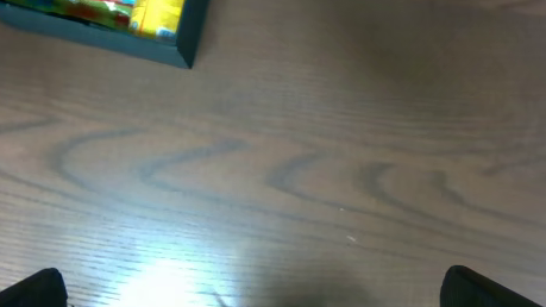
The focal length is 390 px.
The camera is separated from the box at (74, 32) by 14.6 in.
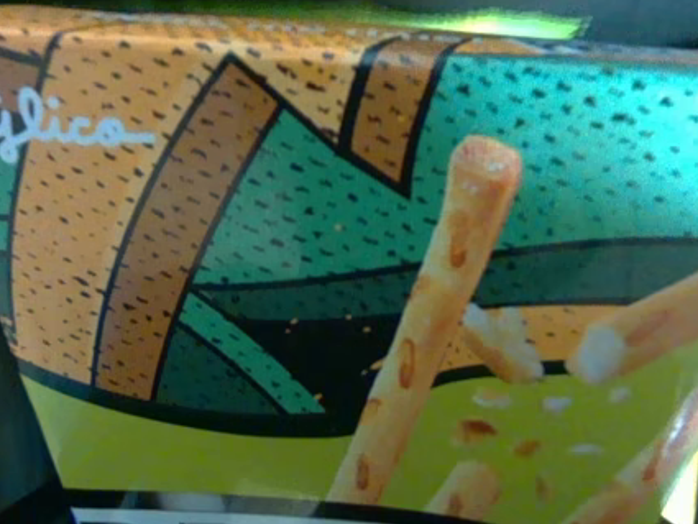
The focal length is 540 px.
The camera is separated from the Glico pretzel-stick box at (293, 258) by 1.8 in.
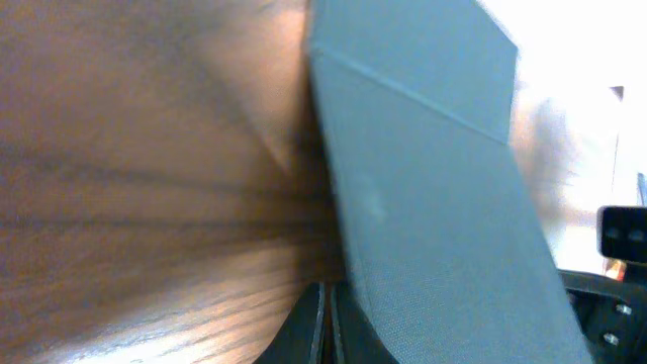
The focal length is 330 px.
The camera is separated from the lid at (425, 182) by 6.2 in.
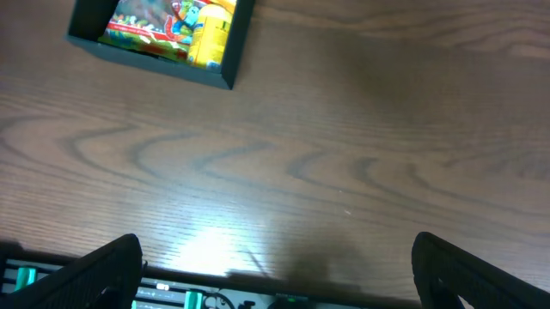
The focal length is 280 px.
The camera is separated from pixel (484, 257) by 16.0 in.
